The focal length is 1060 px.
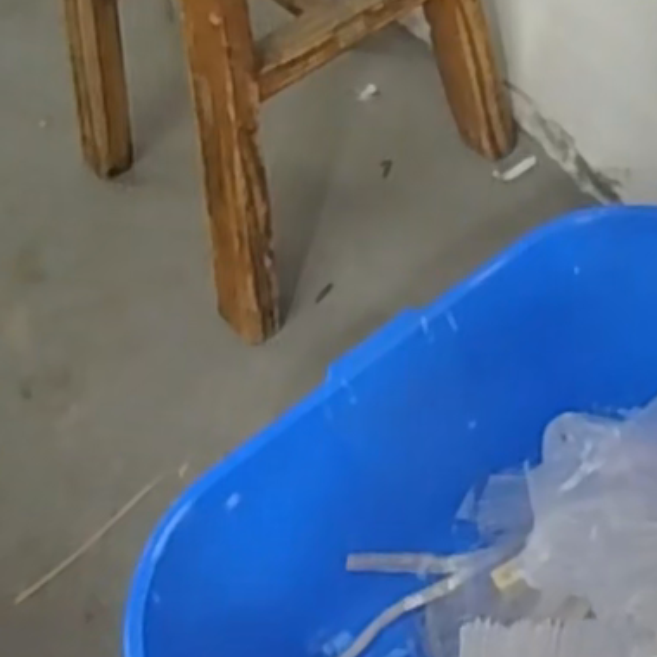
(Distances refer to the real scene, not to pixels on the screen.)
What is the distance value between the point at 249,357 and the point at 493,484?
0.248m

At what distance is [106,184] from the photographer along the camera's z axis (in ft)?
3.502

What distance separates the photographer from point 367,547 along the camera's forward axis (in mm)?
767

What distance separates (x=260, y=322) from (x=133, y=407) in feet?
0.422

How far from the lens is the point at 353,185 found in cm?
104.5

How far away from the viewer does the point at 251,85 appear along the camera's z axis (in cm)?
77.7

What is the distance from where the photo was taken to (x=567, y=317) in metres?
0.791

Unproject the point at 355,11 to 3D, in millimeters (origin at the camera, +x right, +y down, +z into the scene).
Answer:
(21, -248, 813)

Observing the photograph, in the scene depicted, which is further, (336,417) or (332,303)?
(332,303)

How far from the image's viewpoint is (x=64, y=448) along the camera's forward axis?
90.4 cm

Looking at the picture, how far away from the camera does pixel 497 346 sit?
77.6 cm

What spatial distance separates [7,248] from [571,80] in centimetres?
56.0

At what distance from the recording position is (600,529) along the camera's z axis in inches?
25.16

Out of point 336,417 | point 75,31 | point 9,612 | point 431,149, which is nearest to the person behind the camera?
point 336,417

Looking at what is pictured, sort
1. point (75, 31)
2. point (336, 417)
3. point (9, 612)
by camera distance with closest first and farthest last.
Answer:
1. point (336, 417)
2. point (9, 612)
3. point (75, 31)

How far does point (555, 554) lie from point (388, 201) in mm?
465

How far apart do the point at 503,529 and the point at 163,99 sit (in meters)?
0.561

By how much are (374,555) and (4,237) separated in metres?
0.514

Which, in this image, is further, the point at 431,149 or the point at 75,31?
the point at 431,149

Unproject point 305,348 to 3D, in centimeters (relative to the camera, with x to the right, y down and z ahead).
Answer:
(-2.0, 1.6, 93.4)

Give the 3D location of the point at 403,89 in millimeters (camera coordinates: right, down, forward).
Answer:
(80, -253, 1103)

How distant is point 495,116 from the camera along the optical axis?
38.42 inches
